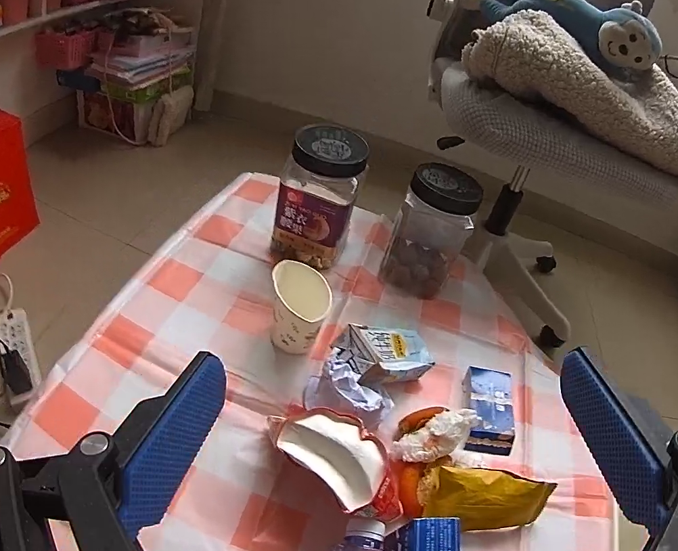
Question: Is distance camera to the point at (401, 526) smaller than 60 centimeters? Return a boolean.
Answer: true

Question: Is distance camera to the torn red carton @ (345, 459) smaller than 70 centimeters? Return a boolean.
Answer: true

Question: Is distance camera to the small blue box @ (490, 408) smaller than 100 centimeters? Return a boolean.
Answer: true

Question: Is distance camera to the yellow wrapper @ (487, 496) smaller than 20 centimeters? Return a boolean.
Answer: false

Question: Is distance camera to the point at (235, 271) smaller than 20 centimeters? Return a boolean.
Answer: false

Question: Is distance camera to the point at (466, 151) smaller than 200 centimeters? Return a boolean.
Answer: true

